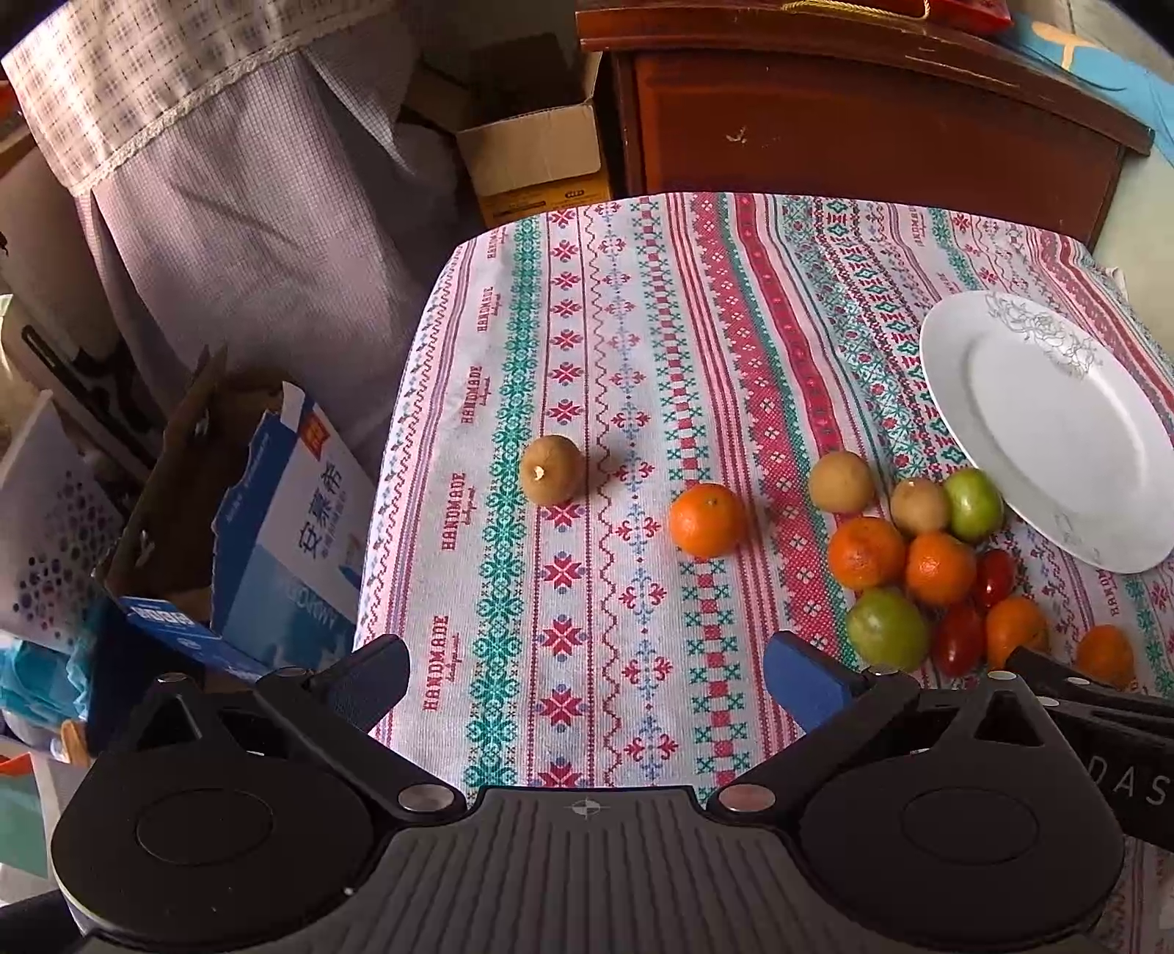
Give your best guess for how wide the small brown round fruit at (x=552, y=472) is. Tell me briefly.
Something like 28 millimeters.
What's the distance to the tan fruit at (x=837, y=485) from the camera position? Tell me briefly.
About 210 millimeters.
